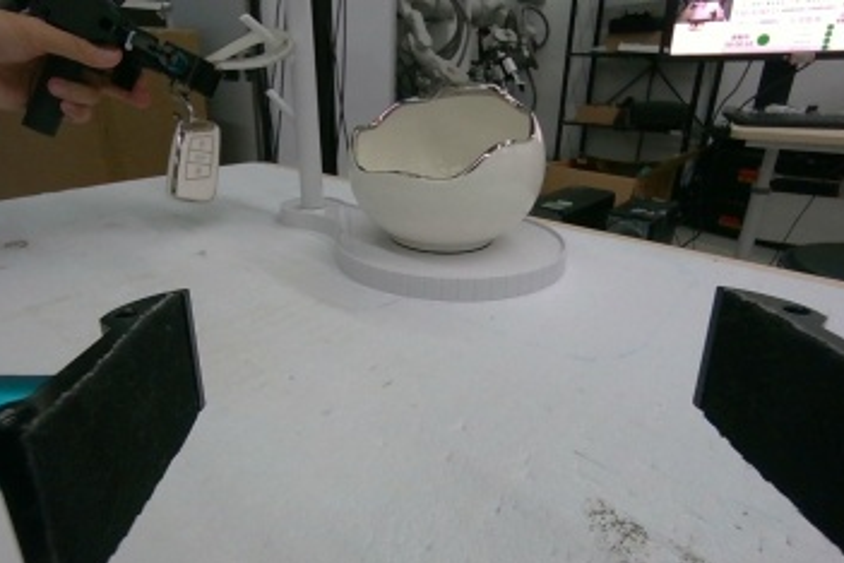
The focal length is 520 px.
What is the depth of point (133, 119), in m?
1.692
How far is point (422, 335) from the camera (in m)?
0.276
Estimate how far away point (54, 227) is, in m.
0.458
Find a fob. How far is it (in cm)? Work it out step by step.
Pixel: (191, 174)
Opposite edges: (189, 197), (198, 121)
Apparent span = √((198 - 189)² + (197 - 121)²) = 77 px
Real span ≈ 5.9 cm
Distance = focal length · real span / apparent span = 520 · 5.9 / 77 = 39.8 cm
